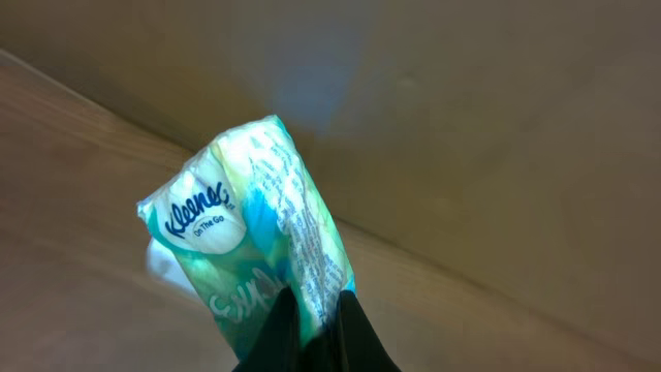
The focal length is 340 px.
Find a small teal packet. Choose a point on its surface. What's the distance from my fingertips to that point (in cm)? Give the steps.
Where the fingertips would meet: at (326, 307), depth ~ 9.5 cm
Small teal packet: at (238, 215), depth ~ 8.4 cm
Forward = object depth - fingertip depth = 8.4 - 9.5 = -1.1 cm
Right of the fingertips ~ -2.2 cm
Down from the fingertips ~ -2.7 cm
Straight-line distance = sqrt(forward**2 + right**2 + down**2) = sqrt((-1.1)**2 + (-2.2)**2 + (-2.7)**2) = 3.7 cm
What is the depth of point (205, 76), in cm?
35.1
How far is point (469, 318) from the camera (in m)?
0.412
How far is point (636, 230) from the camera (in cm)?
31.1
